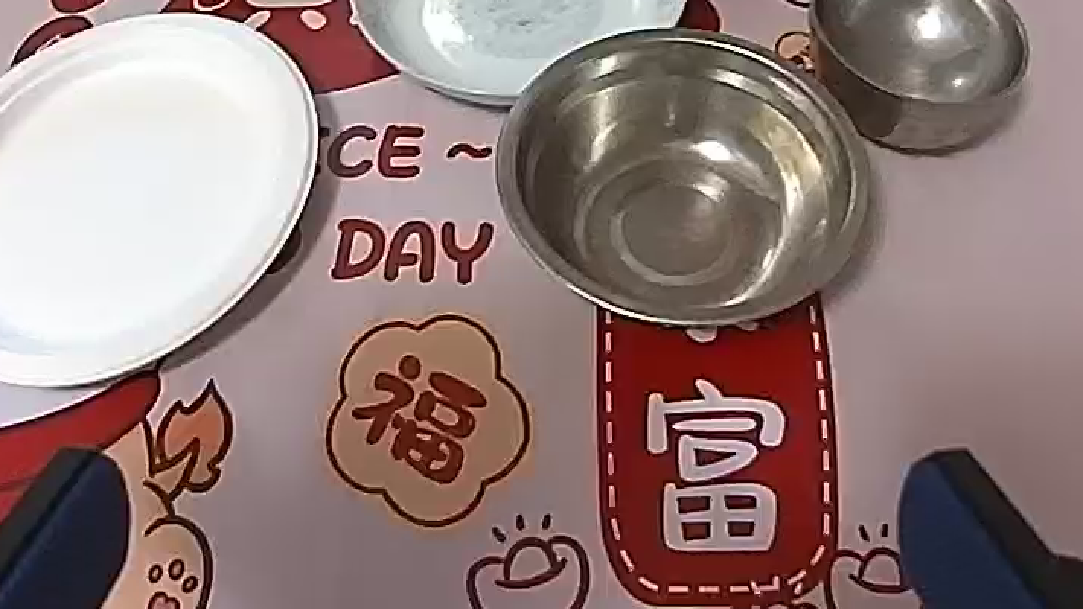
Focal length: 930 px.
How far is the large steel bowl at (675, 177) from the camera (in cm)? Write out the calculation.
Physical span ≈ 15.2 cm
Edge pixels: (497, 178), (867, 178)
Span in pixels = 867 − 497 = 370 px
Distance from the camera = focal length × physical span / span in pixels = 930 × 15.2 / 370 = 38.2 cm
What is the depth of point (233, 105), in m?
0.471
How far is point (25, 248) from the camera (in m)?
0.420
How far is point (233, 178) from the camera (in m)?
0.442
